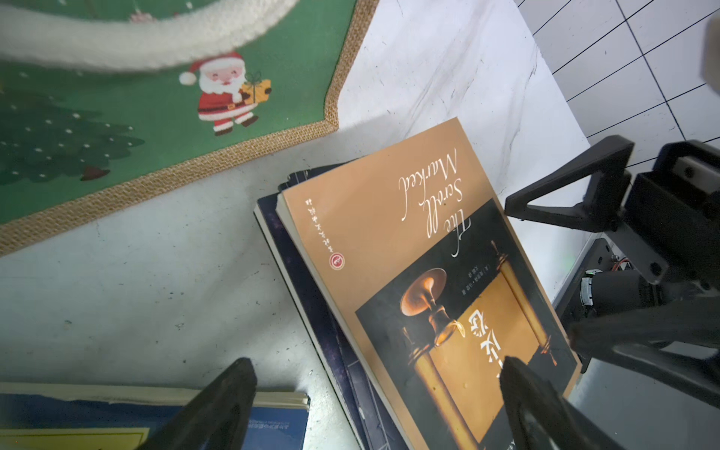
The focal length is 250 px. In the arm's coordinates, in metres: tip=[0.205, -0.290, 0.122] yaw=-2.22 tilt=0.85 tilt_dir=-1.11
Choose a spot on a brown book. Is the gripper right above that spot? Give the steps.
Brown book: pixel (398, 225)
Where the gripper would land: (318, 341)
Error right in the picture ≈ 0.030 m
Error up in the picture ≈ 0.063 m
Picture right, in the arm's axes = (cos(yaw), sin(yaw)) = (cos(-2.22), sin(-2.22)) = (-0.605, -0.797)
Picture up, in the arm's axes = (-sin(yaw), cos(yaw)) = (0.797, -0.605)
Move = error right × picture right + error up × picture up = 0.030 × (-0.605, -0.797) + 0.063 × (0.797, -0.605) = (0.032, -0.062) m
Target = tip + move = (0.205, -0.290) + (0.032, -0.062) = (0.237, -0.352) m
Length of the move = √(0.032² + (-0.062)²) = 0.070 m
Lined up (within 0.02 m)? 0.070 ≥ 0.02, so no
